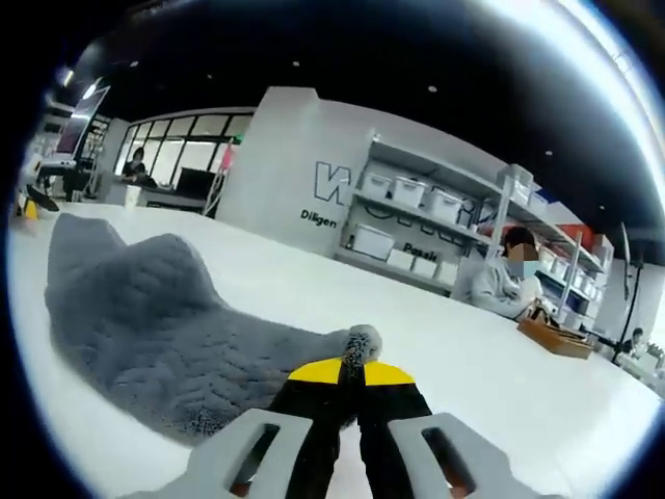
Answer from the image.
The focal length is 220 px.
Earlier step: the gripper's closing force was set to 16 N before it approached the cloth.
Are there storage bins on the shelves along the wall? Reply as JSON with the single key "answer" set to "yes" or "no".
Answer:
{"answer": "yes"}
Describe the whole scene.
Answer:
A fisheye view shows a gripper with yellow and black parts at a textured grey cloth on a white table. Behind it is a workspace with a dark ceiling, shelves of white containers, and lettering on the wall. A few people are in the background, including one on the right near a brown box-like item.
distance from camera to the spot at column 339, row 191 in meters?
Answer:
2.56 m
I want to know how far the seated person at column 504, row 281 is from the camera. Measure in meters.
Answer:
1.02 m
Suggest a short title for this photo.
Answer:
Gripper holding grey cloth
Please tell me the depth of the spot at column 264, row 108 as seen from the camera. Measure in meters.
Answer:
2.35 m
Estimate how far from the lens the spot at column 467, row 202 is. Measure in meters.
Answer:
2.43 m
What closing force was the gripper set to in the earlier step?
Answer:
16 N
